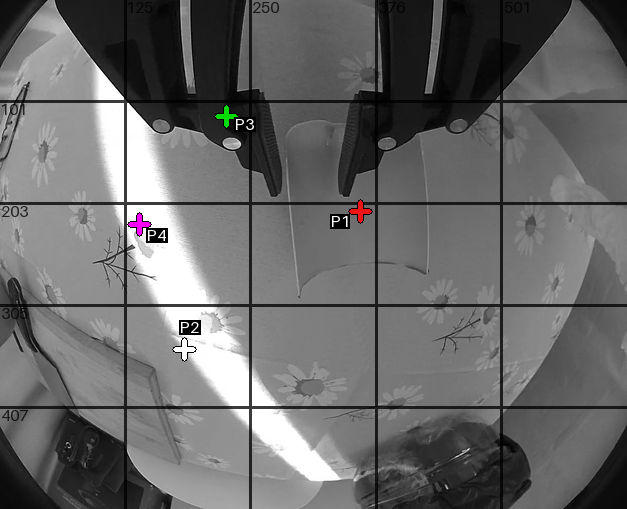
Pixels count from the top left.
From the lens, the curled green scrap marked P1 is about 14.4 centimeters away.
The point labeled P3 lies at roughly 6.5 centimeters from the camera.
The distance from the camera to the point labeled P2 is 16.6 centimeters.
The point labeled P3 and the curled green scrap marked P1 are 9.9 centimeters apart.
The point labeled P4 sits 13.5 centimeters from the camera.
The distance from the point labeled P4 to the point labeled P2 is 10.7 centimeters.
